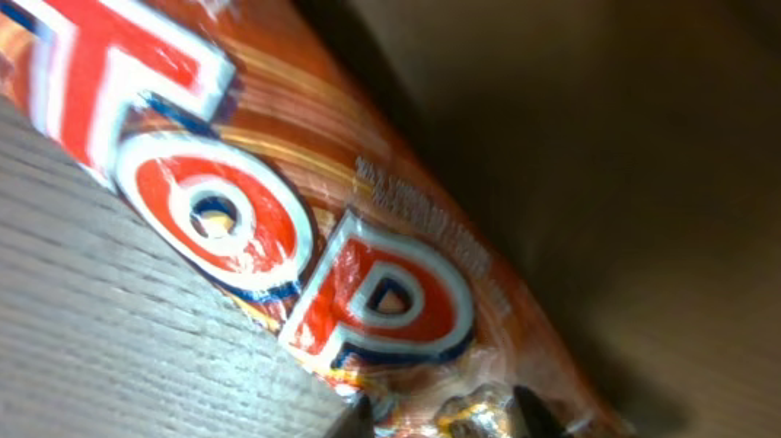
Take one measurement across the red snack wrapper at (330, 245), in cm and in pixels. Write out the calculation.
Physical size ≈ 4.1 cm
Edge pixels: (261, 322), (413, 155)
Size in pixels = √((413 − 261)² + (322 − 155)²) = 226 px
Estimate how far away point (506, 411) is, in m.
0.097
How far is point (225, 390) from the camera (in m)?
0.113
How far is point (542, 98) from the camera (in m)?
0.090
